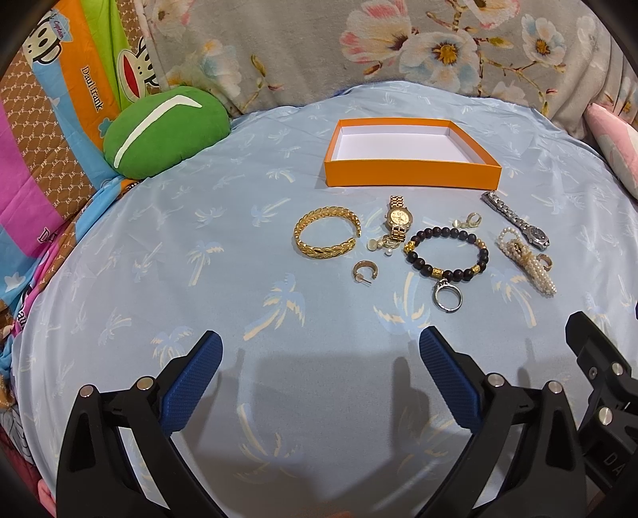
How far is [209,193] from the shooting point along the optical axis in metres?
0.315

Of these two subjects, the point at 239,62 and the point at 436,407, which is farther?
the point at 239,62

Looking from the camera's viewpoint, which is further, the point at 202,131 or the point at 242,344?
the point at 202,131

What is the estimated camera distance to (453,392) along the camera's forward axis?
0.072 meters

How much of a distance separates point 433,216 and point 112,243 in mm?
429

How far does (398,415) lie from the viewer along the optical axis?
102 millimetres

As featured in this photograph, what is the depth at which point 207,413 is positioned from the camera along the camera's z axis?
0.113m

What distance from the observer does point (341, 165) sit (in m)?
0.243

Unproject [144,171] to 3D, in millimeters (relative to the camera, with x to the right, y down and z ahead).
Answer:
(-420, -209, 452)

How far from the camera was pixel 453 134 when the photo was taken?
33.7cm

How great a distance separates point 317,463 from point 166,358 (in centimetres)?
12.3

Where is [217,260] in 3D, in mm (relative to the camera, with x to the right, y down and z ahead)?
(-91, 2, 207)

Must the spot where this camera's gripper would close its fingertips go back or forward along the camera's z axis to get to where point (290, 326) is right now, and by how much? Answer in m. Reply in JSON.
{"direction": "forward", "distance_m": 0.020}

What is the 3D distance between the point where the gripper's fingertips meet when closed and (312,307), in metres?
0.029

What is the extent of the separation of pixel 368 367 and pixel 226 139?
55.9 cm

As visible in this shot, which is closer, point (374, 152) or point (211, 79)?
point (374, 152)

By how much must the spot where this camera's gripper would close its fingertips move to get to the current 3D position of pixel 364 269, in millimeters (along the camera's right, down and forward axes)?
(33, -27, 45)

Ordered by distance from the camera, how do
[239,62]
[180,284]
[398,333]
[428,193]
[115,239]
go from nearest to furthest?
[398,333]
[180,284]
[428,193]
[115,239]
[239,62]

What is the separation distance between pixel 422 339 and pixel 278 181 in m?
0.254

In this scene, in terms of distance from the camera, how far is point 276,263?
193 mm

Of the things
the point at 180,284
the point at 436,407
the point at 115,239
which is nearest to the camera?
the point at 436,407

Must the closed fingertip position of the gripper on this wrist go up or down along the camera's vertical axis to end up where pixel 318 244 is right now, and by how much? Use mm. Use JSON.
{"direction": "up", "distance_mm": 47}

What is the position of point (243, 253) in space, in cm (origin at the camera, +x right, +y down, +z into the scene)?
(-6.7, -0.5, 20.8)

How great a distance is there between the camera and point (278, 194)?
27.4cm

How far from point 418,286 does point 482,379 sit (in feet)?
0.317

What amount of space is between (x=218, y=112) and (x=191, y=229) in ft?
1.546

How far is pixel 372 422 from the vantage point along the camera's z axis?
0.335 feet
